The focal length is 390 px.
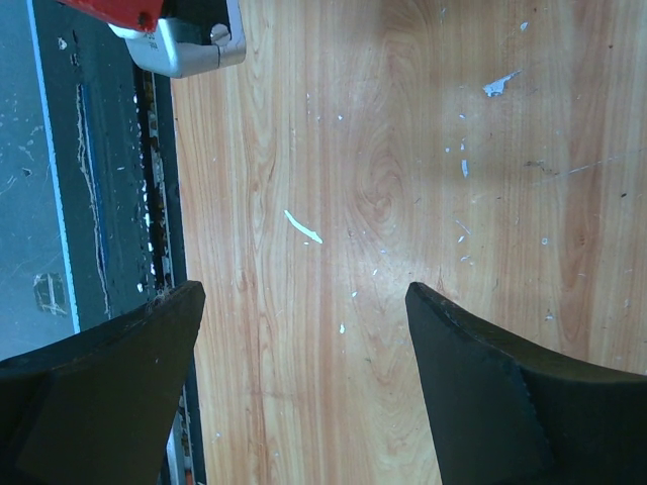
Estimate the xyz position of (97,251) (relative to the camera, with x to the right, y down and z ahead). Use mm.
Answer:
(-207, 10, 363)

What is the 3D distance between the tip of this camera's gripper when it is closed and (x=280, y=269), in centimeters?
12.7

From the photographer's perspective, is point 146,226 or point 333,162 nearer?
point 333,162

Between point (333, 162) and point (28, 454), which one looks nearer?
point (28, 454)

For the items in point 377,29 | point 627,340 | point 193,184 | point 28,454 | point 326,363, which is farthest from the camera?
point 193,184

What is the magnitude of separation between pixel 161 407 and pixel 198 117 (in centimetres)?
22.5

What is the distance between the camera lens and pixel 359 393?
0.856 feet

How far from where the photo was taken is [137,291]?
0.351m

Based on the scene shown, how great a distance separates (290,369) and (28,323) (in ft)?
1.151

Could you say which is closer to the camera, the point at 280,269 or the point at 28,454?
the point at 28,454

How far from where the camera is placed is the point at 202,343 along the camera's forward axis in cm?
32.2

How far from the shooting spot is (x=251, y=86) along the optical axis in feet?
0.857

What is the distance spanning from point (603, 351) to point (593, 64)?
0.447ft

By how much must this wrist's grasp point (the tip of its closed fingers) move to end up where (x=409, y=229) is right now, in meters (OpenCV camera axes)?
(0.058, -0.025, 0.078)

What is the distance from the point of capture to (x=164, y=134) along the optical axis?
311 mm

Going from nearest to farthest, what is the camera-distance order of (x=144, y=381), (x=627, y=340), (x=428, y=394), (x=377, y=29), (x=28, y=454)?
(x=28, y=454), (x=144, y=381), (x=428, y=394), (x=627, y=340), (x=377, y=29)

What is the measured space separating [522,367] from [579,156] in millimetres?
155

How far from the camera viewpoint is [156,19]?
9.7 centimetres

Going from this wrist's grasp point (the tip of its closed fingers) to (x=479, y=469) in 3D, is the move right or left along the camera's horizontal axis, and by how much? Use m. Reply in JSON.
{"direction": "right", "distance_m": 0.041}

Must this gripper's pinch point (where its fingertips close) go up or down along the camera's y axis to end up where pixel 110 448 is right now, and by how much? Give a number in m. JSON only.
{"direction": "down", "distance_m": 0.026}

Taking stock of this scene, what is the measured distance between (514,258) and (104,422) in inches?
7.59

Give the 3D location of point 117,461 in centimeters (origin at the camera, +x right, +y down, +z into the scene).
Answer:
(-4.6, 5.0, 8.8)

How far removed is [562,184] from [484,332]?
0.431 feet

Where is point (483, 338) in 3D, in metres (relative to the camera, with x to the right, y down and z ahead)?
(0.038, 0.023, 0.091)

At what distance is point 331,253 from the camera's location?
0.254 meters

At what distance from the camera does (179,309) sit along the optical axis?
0.126 m

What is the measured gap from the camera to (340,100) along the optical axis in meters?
0.234
